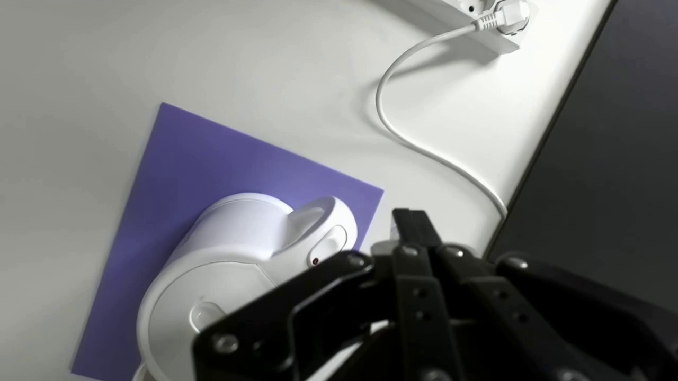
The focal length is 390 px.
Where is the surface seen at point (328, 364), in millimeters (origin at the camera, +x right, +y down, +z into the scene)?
(-4, 50, 112)

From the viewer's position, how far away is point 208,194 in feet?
1.398

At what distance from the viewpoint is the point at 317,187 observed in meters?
0.440

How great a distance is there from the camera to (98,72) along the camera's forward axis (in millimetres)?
392

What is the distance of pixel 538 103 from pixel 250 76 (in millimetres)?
331

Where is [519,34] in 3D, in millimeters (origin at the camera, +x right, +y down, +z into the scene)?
(183, -162, 398)

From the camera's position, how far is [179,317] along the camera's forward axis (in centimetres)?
26.0

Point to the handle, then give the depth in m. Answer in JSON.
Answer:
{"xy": [344, 214], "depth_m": 0.305}

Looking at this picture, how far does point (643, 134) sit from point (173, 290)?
21.22 inches

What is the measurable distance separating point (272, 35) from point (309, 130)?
0.343 feet

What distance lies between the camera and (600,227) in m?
0.485

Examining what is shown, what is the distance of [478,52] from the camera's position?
436 millimetres

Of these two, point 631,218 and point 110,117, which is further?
point 631,218

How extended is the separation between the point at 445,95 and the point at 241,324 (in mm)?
402

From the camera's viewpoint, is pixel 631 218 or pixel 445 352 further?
pixel 631 218

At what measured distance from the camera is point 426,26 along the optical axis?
42.3cm

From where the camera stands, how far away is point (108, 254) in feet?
1.396

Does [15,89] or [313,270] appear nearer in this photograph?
[313,270]
